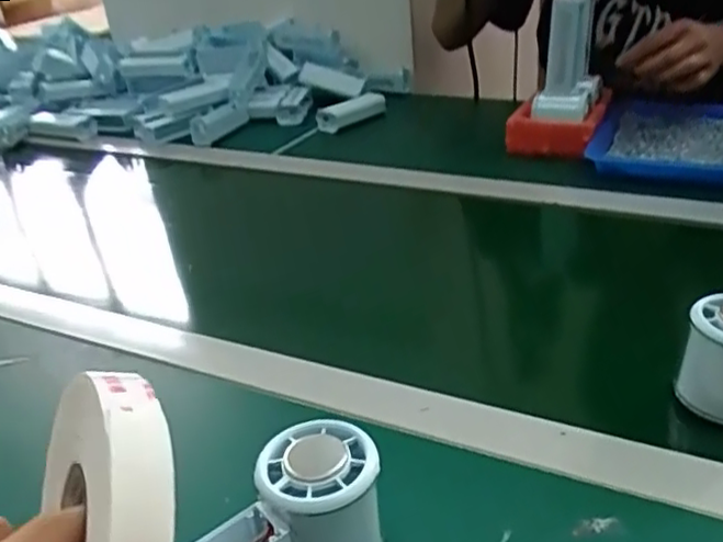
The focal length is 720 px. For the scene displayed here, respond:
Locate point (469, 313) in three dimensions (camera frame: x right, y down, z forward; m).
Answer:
(0.170, 0.067, 1.135)

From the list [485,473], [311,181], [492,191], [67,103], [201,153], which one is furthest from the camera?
[67,103]

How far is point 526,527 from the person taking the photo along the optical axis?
1.181 feet

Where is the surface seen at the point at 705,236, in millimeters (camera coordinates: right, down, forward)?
(441, -44, 914)

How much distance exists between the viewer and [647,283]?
100.3cm

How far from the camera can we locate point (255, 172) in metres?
0.849

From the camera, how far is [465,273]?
3.413 ft

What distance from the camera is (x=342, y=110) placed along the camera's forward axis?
36.71 inches

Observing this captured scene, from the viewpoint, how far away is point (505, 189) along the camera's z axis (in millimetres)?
721

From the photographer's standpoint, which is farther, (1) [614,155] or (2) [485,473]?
(1) [614,155]

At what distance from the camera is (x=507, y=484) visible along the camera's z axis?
38.3 centimetres

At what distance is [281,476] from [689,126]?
2.195ft

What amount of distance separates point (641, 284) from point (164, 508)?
2.947 ft

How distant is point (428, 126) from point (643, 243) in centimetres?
33.5

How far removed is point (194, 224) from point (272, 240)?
0.377ft

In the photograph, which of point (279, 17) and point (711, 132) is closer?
point (711, 132)

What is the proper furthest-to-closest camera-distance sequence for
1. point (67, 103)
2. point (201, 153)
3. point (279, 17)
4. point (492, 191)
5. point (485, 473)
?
1. point (67, 103)
2. point (279, 17)
3. point (201, 153)
4. point (492, 191)
5. point (485, 473)

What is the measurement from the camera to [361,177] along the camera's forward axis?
779 mm

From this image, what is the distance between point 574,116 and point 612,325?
438 mm

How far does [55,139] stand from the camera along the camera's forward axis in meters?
1.038

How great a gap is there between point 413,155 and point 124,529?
89.0 cm

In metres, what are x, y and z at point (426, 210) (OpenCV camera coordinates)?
(0.079, -0.074, 0.873)

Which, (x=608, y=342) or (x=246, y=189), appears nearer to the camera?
(x=246, y=189)
